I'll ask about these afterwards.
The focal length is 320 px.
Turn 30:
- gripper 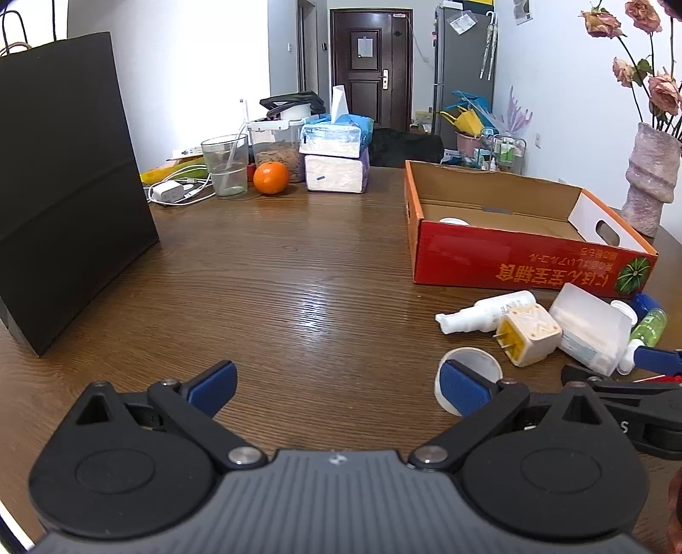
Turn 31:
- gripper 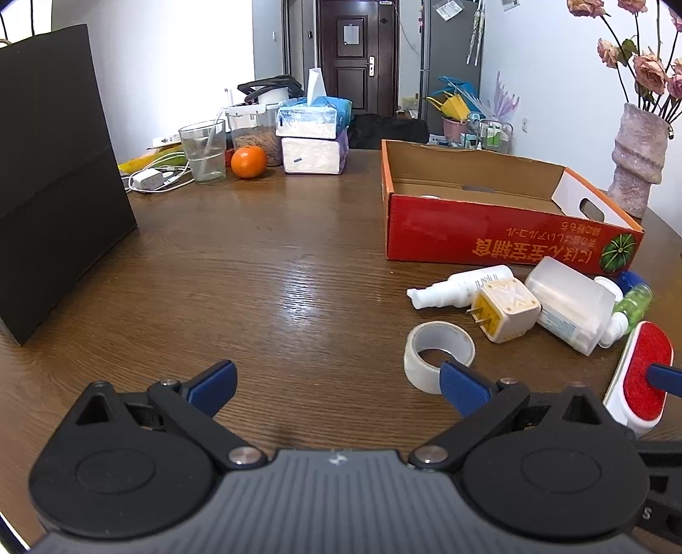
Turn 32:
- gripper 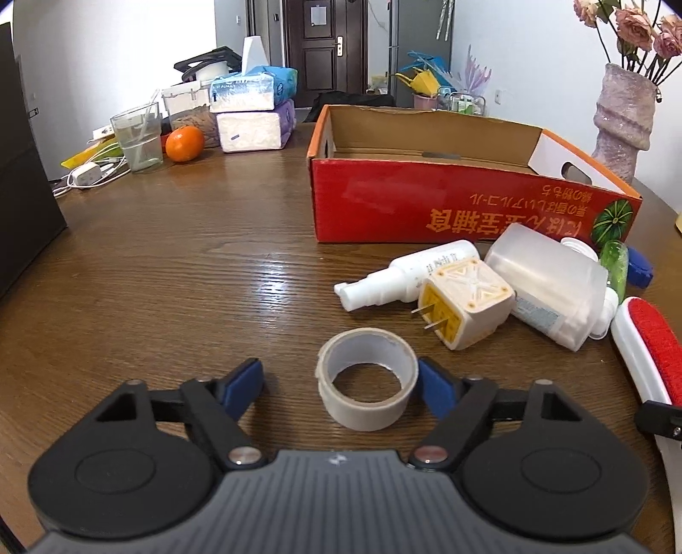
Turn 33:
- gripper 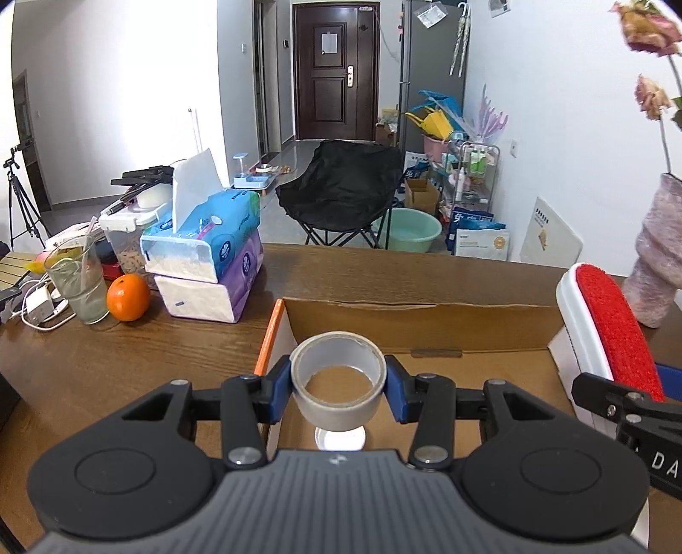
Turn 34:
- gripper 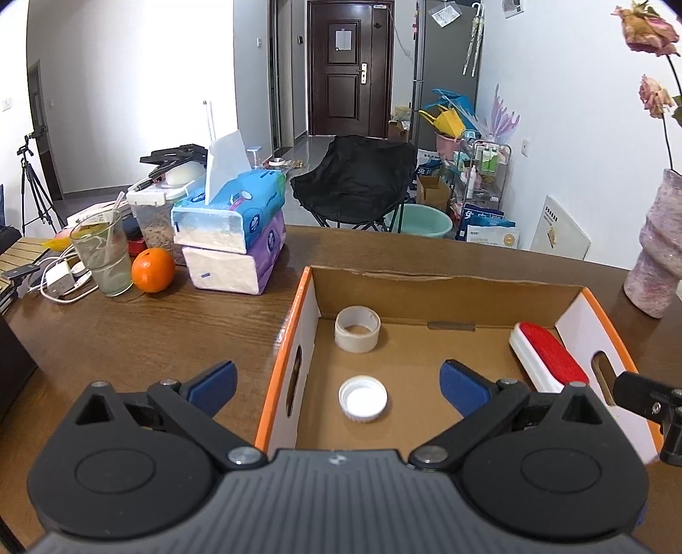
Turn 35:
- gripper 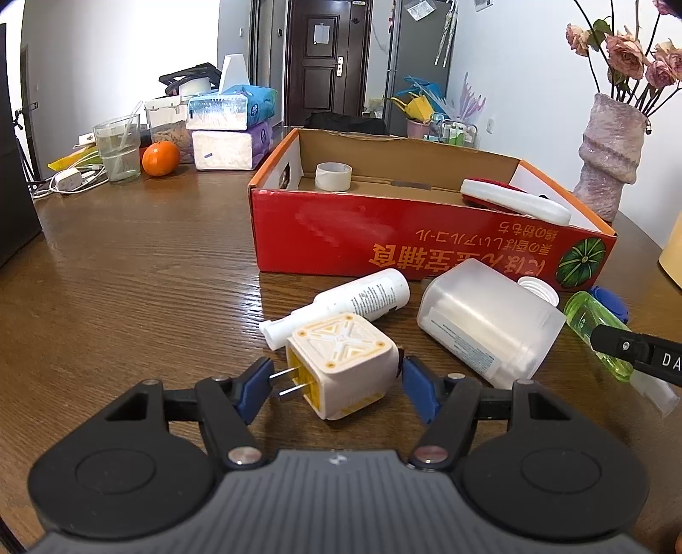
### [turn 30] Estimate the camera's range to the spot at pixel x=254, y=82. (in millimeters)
About 2299 millimeters.

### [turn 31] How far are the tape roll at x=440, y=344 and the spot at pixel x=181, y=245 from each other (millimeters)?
About 308 millimeters.

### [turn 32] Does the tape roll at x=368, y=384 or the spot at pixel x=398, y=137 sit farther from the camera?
The spot at pixel x=398, y=137.

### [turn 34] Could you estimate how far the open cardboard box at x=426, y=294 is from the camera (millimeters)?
About 326 millimeters.

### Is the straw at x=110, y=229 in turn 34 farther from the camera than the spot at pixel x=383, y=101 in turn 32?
Nope.

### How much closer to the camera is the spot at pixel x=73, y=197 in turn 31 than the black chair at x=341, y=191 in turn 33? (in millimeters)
1289 millimeters.

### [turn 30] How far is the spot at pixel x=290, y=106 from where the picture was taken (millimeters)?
About 525 millimeters.

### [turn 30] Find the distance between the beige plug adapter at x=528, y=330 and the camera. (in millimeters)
About 216 millimeters.

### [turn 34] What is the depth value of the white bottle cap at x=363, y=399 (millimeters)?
About 261 millimeters.

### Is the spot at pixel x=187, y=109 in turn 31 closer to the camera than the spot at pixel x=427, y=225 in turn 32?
Nope.

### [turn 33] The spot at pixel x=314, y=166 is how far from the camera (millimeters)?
About 1562 millimeters.

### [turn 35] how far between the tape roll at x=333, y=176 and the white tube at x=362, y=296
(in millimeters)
About 229 millimeters.

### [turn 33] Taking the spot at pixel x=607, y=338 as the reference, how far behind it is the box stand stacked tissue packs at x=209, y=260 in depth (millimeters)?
About 179 millimeters.

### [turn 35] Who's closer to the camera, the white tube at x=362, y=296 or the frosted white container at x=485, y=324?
The frosted white container.

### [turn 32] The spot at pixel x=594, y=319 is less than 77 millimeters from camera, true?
Nope.

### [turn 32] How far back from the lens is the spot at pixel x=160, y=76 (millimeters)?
About 2037 millimeters.

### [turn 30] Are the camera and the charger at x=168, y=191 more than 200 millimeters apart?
Yep.

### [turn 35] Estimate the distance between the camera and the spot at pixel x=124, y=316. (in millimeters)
About 197 millimeters.

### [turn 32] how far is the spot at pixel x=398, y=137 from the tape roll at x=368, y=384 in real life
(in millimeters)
About 355 millimeters.

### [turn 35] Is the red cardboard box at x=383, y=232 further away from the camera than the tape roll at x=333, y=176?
Nope.

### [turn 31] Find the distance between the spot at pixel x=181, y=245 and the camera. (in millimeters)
About 351 millimeters.

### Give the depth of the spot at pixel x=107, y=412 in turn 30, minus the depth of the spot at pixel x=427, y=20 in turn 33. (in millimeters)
-1832 millimeters.

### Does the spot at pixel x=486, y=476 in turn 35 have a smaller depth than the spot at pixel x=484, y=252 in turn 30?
Yep.

